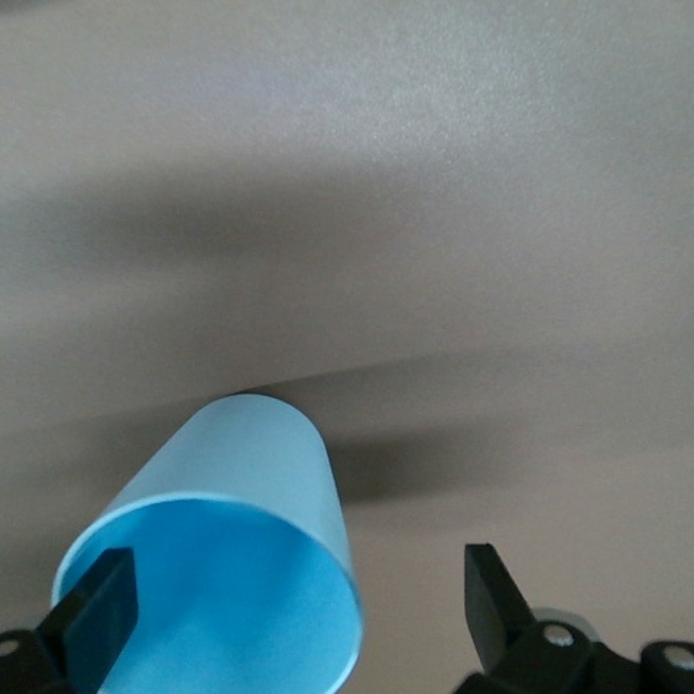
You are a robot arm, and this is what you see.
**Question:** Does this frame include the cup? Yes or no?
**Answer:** Yes.

